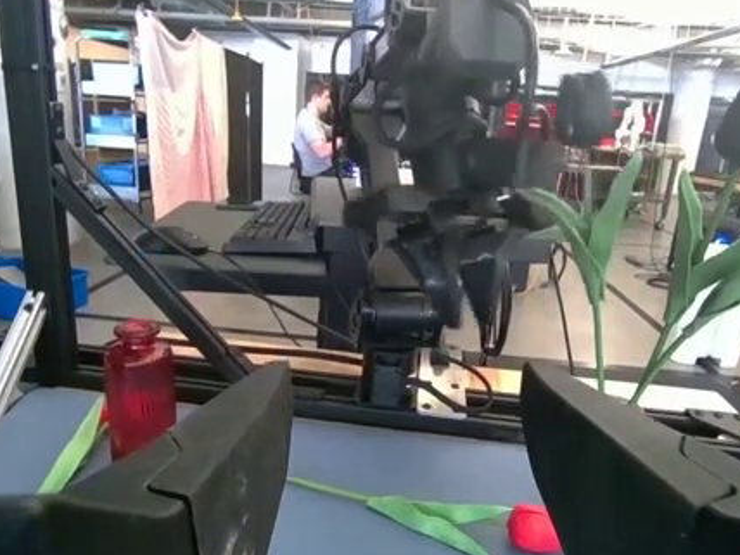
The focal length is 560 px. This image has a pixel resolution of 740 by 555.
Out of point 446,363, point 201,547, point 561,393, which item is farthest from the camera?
point 446,363

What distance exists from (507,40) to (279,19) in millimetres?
4867

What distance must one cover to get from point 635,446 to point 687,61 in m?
5.449

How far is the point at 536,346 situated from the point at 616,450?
3056 millimetres

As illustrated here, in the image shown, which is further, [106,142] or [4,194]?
[106,142]

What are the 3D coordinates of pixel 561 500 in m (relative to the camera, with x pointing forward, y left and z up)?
(0.088, -0.030, -0.035)

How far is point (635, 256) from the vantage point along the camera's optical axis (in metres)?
4.398

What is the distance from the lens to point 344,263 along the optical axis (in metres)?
0.908

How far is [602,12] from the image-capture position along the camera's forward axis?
4.484m

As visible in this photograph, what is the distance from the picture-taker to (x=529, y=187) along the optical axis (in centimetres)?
40.1

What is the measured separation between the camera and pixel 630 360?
2953 millimetres

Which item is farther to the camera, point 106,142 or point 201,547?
point 106,142

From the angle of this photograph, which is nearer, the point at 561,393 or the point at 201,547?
the point at 201,547

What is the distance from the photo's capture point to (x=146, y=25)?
3472mm

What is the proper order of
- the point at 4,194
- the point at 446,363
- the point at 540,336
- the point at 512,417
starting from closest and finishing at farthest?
1. the point at 512,417
2. the point at 446,363
3. the point at 540,336
4. the point at 4,194

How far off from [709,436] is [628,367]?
2.480m

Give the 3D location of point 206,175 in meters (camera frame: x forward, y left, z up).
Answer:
(4.040, 1.184, 0.736)

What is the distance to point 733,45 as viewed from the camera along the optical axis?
14.866ft

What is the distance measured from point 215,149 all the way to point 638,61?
135.55 inches

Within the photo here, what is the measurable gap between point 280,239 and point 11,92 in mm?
490

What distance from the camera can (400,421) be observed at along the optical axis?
565mm

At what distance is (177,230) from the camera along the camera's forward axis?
936mm

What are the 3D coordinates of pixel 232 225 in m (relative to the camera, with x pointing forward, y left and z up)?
(1.112, 0.274, 0.103)
